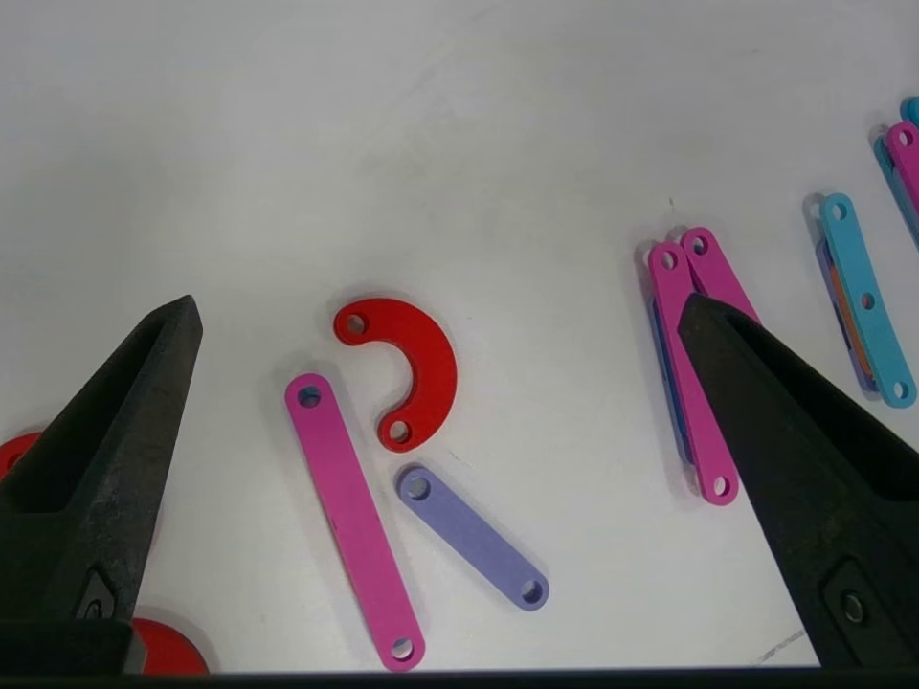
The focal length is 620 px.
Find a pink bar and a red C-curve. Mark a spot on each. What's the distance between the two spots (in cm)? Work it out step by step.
Pink bar: pixel (353, 520), depth ≈ 25.7 cm
Red C-curve: pixel (375, 319), depth ≈ 27.0 cm
Offset in the image plane ≈ 8.4 cm
Depth offset = 27.0 - 25.7 = 1.3 cm
Straight-line distance = sqrt(offset in the image plane^2 + depth offset^2) = sqrt(8.4^2 + 1.3^2) = 8.5 cm
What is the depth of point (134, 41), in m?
0.262
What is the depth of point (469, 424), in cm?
28.0
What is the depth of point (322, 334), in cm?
26.9
